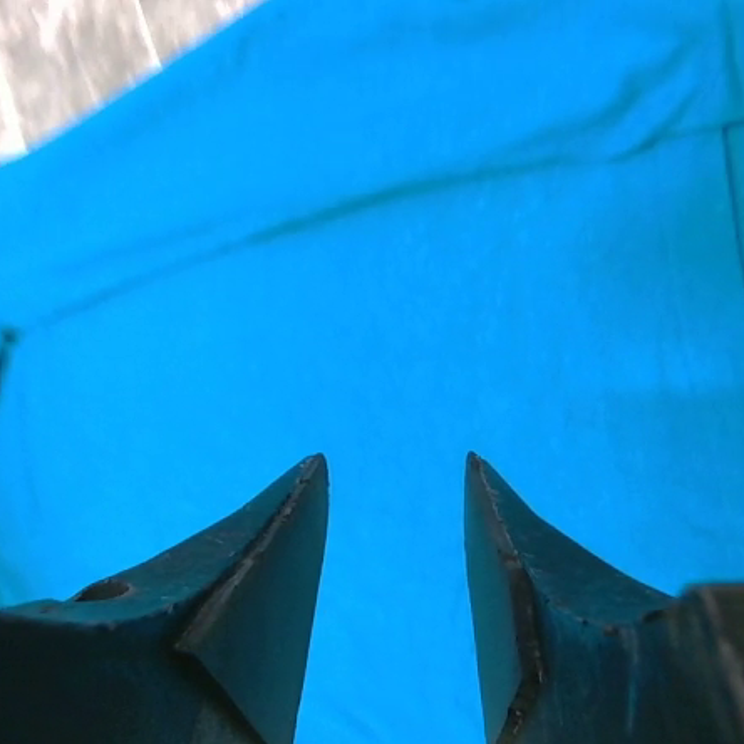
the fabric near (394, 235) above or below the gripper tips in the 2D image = Above.
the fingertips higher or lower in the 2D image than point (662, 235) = Lower.
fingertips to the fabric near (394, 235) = 131 millimeters.
